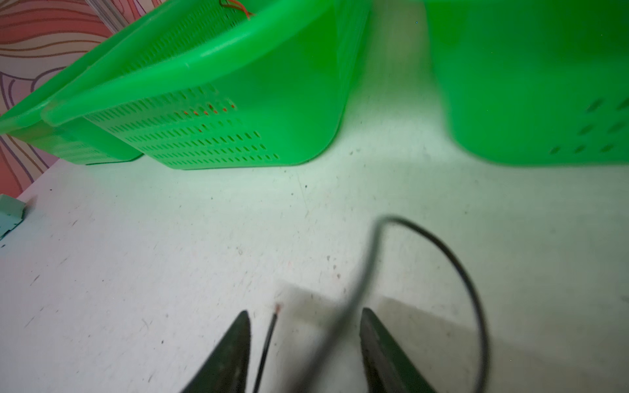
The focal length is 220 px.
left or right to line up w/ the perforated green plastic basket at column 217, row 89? left
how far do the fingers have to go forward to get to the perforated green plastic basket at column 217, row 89 about 5.8 centimeters
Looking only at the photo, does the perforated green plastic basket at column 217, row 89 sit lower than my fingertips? no
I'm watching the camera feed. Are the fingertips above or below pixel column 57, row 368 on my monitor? above
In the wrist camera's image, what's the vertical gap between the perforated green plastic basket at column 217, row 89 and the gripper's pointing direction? up 8.2 centimeters
